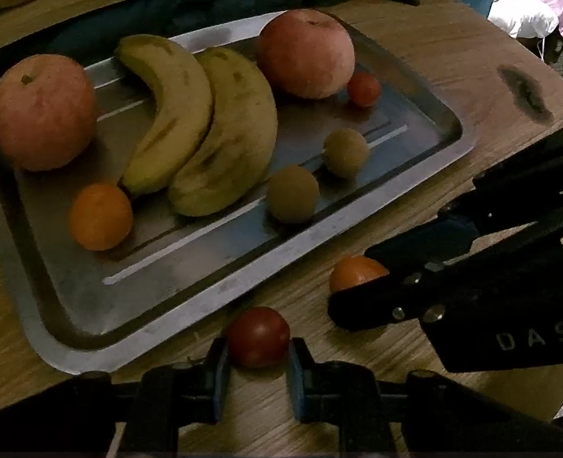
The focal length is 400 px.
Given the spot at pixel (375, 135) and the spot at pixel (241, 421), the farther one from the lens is the spot at pixel (375, 135).
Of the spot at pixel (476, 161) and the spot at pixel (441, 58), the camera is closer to the spot at pixel (476, 161).
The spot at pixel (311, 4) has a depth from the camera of 13.8 in.
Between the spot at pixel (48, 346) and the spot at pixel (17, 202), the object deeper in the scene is the spot at pixel (17, 202).
